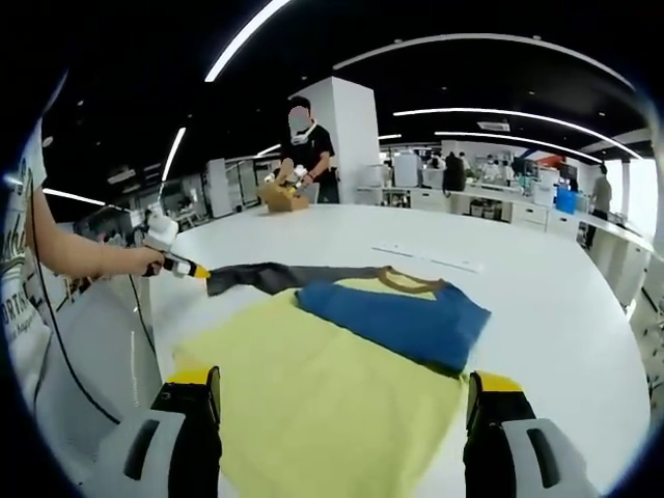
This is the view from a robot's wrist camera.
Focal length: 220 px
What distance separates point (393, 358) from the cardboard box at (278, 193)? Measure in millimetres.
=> Looks like 1293 mm.
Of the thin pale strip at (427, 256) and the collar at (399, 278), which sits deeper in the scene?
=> The farther one is the thin pale strip.
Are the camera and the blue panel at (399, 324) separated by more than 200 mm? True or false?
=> true
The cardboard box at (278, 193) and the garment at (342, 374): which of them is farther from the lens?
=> Probably the cardboard box.
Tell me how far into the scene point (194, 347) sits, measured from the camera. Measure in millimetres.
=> The depth is 275 mm.
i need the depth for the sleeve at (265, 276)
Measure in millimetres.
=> It's roughly 478 mm from the lens.
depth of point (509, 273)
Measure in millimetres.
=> I'd estimate 388 mm.
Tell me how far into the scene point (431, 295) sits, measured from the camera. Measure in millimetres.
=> About 354 mm.
